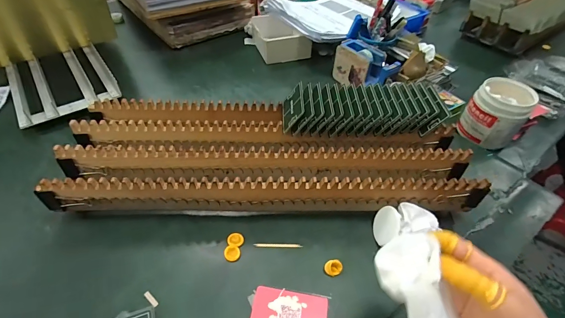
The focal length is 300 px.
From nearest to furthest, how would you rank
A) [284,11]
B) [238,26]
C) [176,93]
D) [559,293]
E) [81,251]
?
1. [81,251]
2. [176,93]
3. [284,11]
4. [238,26]
5. [559,293]

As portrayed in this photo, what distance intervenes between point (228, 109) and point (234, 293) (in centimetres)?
28.1

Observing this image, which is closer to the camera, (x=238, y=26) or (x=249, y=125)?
(x=249, y=125)

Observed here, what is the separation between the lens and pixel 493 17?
82.4 cm

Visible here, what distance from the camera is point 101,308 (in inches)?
13.74

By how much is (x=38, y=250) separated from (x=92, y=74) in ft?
1.330

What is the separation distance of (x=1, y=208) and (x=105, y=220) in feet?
0.495

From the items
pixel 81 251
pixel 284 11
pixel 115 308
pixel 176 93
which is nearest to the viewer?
pixel 115 308

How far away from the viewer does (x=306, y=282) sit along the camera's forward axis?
0.380 meters

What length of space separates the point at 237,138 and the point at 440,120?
0.999 ft

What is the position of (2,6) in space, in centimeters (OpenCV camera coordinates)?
(-57.0, -31.0, 62.1)

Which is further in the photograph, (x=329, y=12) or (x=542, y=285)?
(x=542, y=285)

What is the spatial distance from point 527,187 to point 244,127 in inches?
18.80

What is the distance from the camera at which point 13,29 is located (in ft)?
2.089

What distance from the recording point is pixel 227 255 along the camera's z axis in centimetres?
39.4

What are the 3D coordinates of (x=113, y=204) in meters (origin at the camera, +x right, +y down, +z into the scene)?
(-0.226, 0.060, 0.405)

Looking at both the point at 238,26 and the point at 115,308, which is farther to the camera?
the point at 238,26

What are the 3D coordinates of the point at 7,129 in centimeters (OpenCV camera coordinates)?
(-49.0, -5.2, 54.0)

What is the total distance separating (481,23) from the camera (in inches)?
33.57

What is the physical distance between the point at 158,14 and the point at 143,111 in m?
0.324

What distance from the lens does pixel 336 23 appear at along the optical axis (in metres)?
0.767

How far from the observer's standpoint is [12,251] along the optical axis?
38.5cm

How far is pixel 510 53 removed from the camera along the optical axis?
32.57 inches
